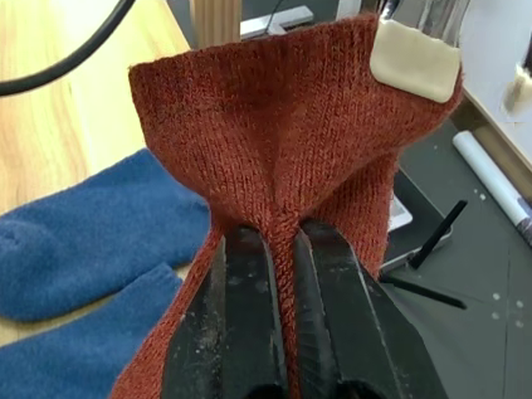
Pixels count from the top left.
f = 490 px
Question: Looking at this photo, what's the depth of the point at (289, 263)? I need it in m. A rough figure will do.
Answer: 0.09

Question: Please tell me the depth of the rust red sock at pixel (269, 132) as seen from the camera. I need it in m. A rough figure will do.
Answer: 0.11

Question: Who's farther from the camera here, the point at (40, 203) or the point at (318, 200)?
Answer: point at (40, 203)

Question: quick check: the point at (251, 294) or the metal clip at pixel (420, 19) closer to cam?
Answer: point at (251, 294)

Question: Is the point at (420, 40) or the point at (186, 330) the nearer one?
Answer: point at (186, 330)

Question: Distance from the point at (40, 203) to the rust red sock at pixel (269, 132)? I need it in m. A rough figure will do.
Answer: 0.24

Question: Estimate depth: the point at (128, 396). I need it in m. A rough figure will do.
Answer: 0.11

